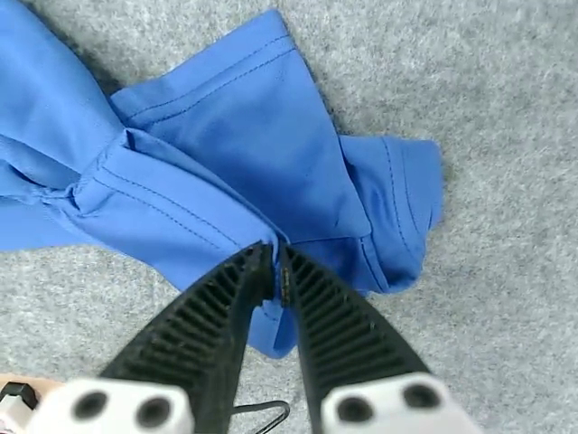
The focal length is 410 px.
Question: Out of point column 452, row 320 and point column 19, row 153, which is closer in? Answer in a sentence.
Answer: Between point column 452, row 320 and point column 19, row 153, the one more in the foreground is point column 19, row 153.

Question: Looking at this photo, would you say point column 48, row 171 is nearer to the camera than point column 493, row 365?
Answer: Yes.

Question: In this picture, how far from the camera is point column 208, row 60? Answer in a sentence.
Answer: The distance from the camera to point column 208, row 60 is 18.1 centimeters.

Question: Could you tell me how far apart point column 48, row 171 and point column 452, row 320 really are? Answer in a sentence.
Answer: The real-world distance between point column 48, row 171 and point column 452, row 320 is approximately 23.2 centimeters.

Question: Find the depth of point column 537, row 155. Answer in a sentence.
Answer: The z-distance from the camera to point column 537, row 155 is 20.3 centimeters.

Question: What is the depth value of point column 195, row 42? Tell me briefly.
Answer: The scene depth at point column 195, row 42 is 18.2 centimeters.

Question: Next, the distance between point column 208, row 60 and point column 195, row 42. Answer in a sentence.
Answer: The 3D distance between point column 208, row 60 and point column 195, row 42 comes to 1.0 centimeters.

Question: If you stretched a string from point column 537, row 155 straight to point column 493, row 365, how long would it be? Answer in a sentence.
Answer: The direct distance between point column 537, row 155 and point column 493, row 365 works out to 13.8 centimeters.

